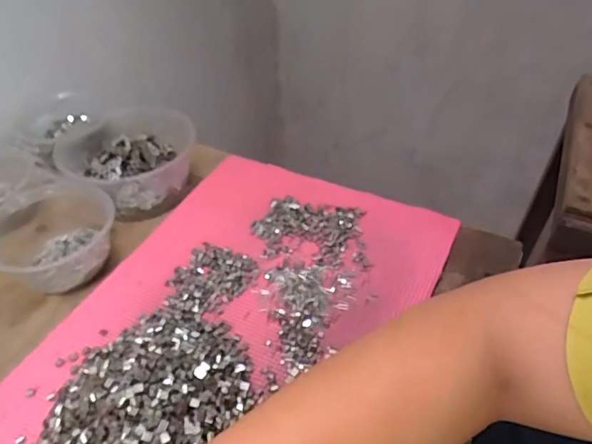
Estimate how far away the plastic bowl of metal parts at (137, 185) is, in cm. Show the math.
Edges: (52, 159), (191, 159)
Real size ~ 15.5 cm
Size in pixels = 191 - 52 = 139 px
Focal length ~ 510 px
Distance = focal length * real size / size in pixels = 510 * 15.5 / 139 = 56.9 cm
